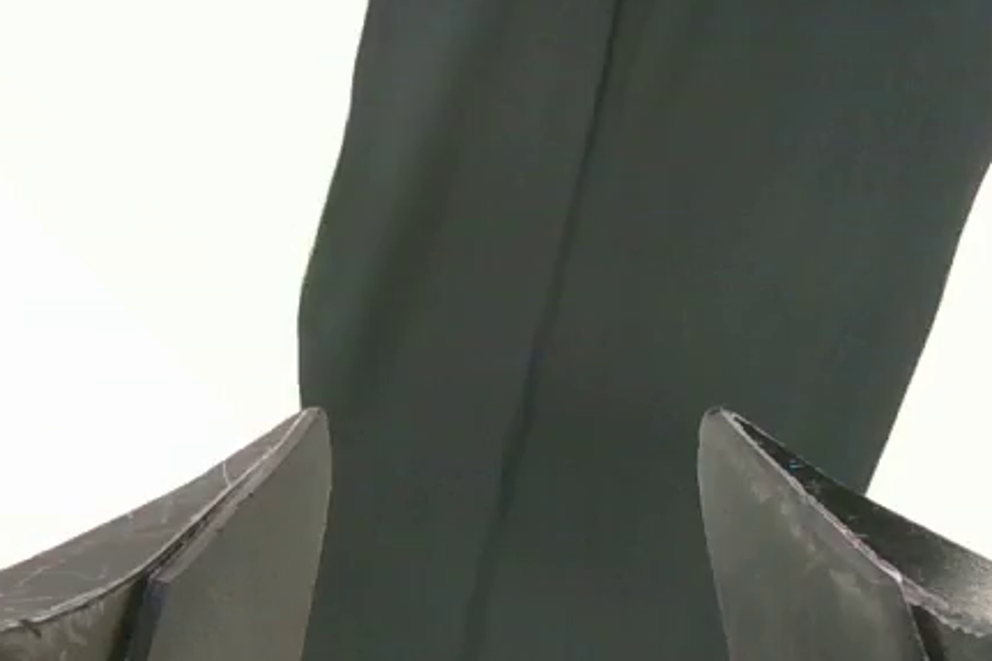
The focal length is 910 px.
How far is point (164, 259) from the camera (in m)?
0.416
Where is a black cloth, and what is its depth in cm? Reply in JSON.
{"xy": [703, 33], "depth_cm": 32.7}
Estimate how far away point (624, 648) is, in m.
0.352
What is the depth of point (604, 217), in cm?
34.4
